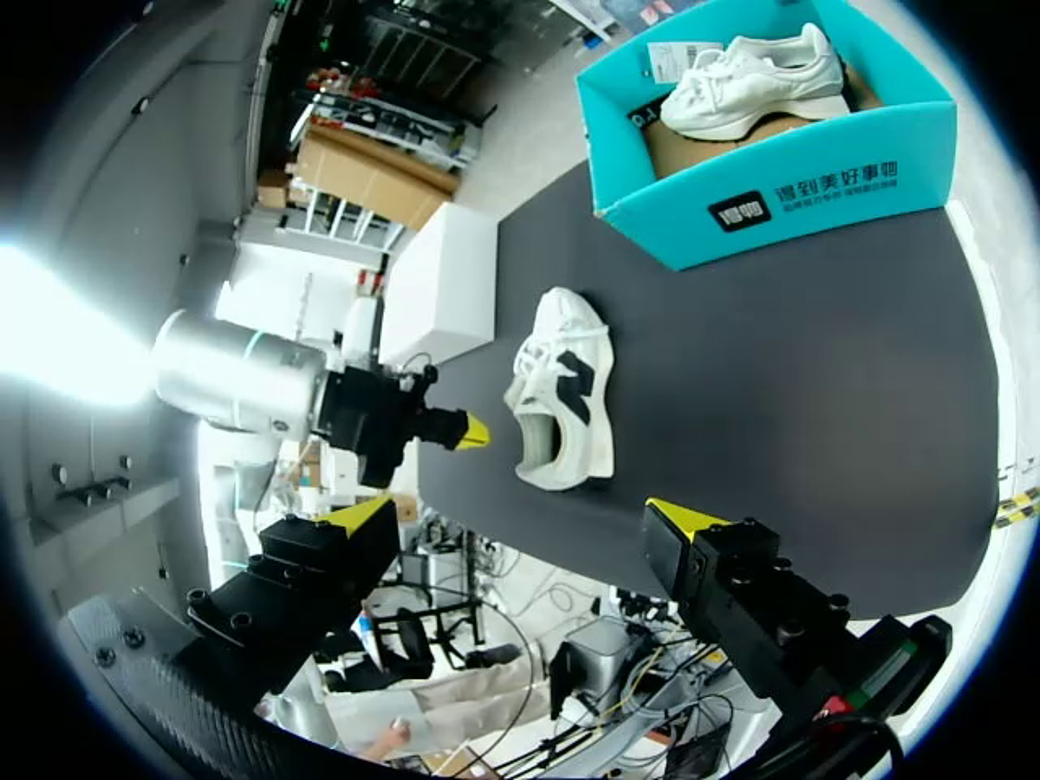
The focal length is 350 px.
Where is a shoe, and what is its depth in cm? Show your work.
Location: (564, 361)
Edge pixels: (509, 389), (605, 389)
Apparent span = 605 − 509 = 96 px
True span ≈ 12.7 cm
Depth = focal length × true span ÷ apparent span = 350 × 12.7 ÷ 96 = 46.3 cm
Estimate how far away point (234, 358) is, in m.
0.227
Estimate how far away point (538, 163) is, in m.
2.029
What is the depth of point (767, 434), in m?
0.284
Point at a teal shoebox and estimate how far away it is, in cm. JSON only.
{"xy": [699, 202], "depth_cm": 25.0}
